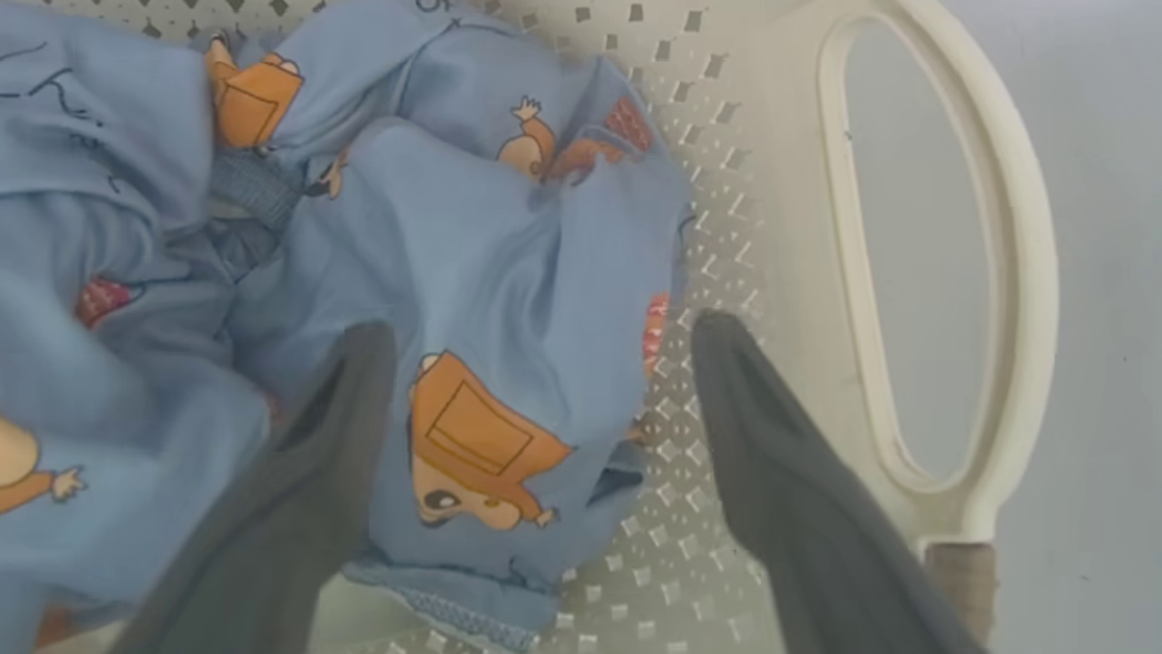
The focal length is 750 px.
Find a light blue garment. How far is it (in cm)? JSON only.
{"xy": [513, 262], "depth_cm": 15.7}
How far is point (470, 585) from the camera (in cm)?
20.8
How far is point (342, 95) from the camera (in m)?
0.187
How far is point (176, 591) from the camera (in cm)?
6.5
